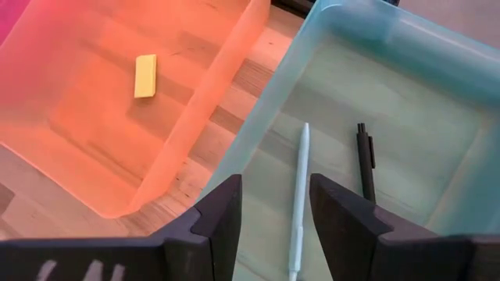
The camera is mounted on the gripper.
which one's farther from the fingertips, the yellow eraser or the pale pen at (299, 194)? The yellow eraser.
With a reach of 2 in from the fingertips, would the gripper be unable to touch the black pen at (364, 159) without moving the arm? Yep.
